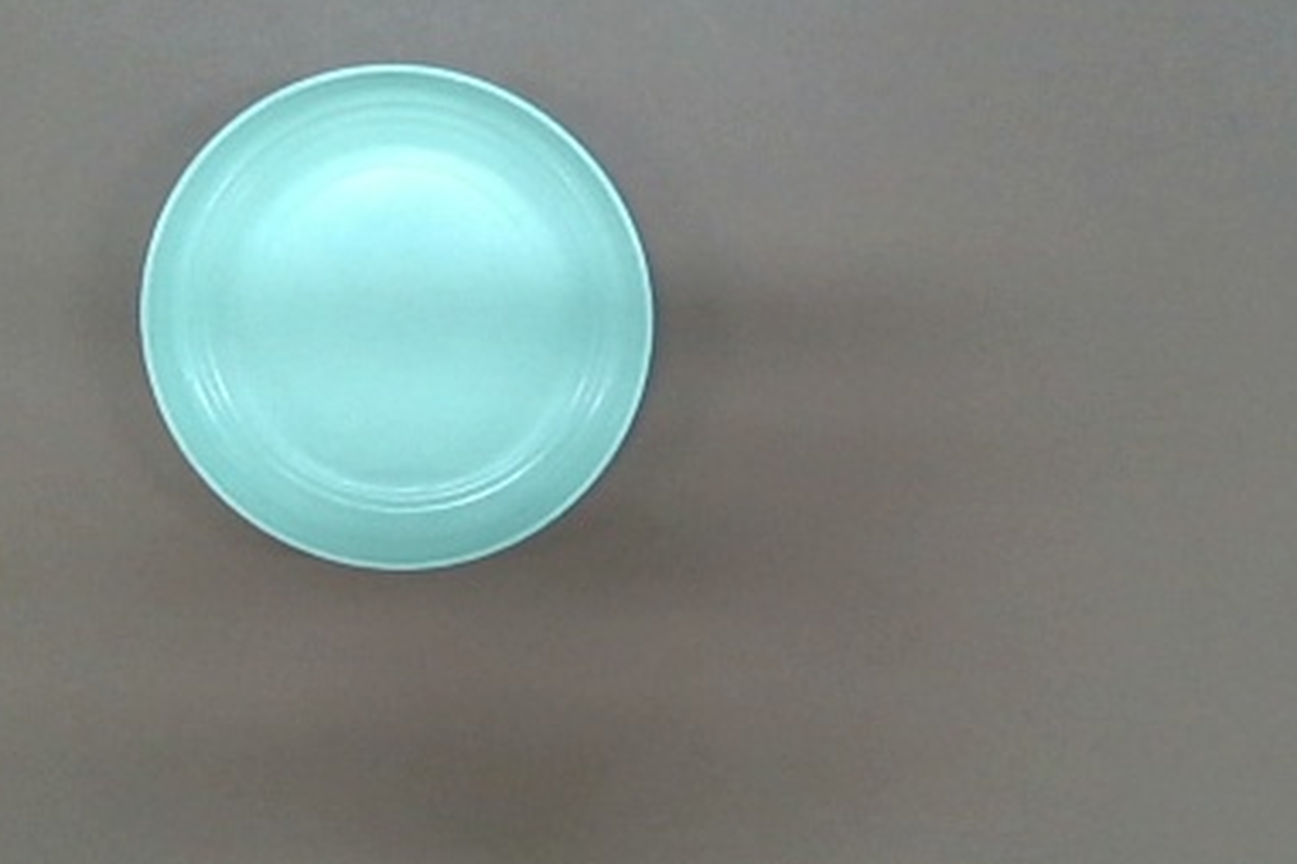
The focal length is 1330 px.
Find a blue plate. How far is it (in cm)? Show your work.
Position in the image: (397, 295)
Opposite edges: (217, 137), (577, 497)
Size in pixels = sqrt((577 - 217)**2 + (497 - 137)**2) = 509 px
True size ~ 19.7 cm
Depth = focal length * true size / size in pixels = 1330 * 19.7 / 509 = 51.5 cm
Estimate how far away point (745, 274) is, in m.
0.533
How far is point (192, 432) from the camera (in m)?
0.526
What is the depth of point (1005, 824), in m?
0.604
